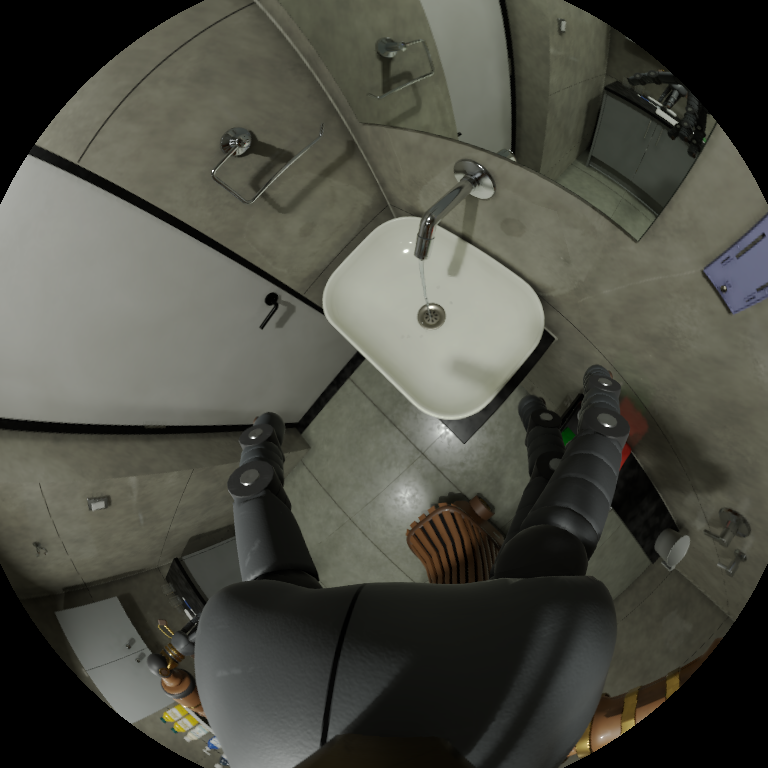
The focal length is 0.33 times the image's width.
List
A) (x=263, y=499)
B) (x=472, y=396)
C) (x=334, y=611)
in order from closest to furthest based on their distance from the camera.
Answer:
1. (x=334, y=611)
2. (x=263, y=499)
3. (x=472, y=396)

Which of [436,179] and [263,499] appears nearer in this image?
[263,499]

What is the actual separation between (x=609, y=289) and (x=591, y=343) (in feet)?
0.626

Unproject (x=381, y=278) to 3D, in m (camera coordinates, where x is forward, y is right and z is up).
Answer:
(0.656, -0.007, 0.288)

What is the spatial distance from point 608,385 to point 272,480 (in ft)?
0.450

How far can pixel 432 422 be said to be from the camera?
136.7 centimetres

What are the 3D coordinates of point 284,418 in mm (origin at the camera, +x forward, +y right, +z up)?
(1465, -605, -210)

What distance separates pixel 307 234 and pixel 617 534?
2098 mm

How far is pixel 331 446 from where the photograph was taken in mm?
1549

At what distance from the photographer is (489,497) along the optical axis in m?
1.220

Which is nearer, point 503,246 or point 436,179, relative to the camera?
point 436,179

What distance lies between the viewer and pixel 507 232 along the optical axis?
37.1cm

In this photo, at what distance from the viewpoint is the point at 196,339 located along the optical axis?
66.4 cm

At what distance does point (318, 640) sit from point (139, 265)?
0.753m

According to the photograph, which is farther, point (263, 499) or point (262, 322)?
point (262, 322)

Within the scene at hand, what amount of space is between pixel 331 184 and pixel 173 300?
0.519 meters

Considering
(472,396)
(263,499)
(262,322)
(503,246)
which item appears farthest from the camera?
(262,322)

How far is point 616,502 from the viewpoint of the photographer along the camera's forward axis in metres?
0.531

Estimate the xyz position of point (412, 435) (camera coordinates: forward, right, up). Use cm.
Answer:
(139.5, 15.8, -28.6)

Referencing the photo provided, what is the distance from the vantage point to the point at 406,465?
4.554 ft

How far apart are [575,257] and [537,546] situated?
0.429 meters

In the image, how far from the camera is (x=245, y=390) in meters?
1.027

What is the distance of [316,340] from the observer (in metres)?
1.172
